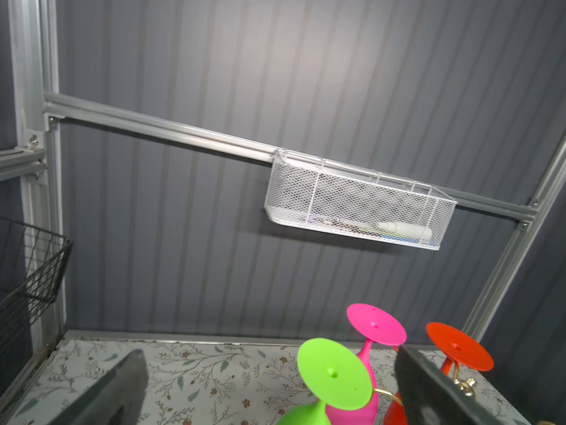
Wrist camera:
How far away does the point at column 513, row 74 sit from the point where this was shot?
A) 469.5 centimeters
B) 122.1 centimeters
C) 239.4 centimeters
D) 62.3 centimeters
D) 62.3 centimeters
Give the depth of the point at column 35, row 188 relative to the camera.
A) 44.9 centimeters
B) 80.7 centimeters
A) 44.9 centimeters
Estimate the distance from the camera to the point at column 386, row 405.
A) 59.4 centimeters
B) 106.3 centimeters
A) 59.4 centimeters
Between the point at column 214, row 96 and the point at column 435, row 104, what's closest to the camera?
A) the point at column 214, row 96
B) the point at column 435, row 104
A) the point at column 214, row 96
Could you work out the distance between the point at column 513, row 74 and the point at column 35, row 188?
A) 157.6 centimeters
B) 104.1 centimeters
B) 104.1 centimeters
From this vantage point, how far off is the point at column 170, row 224?
A) 55.9 centimeters
B) 257.3 centimeters
C) 119.9 centimeters
D) 552.1 centimeters
A) 55.9 centimeters
I'd like the distance from the camera to the point at column 518, row 25.
A) 58.8 centimeters
B) 126.3 centimeters
A) 58.8 centimeters
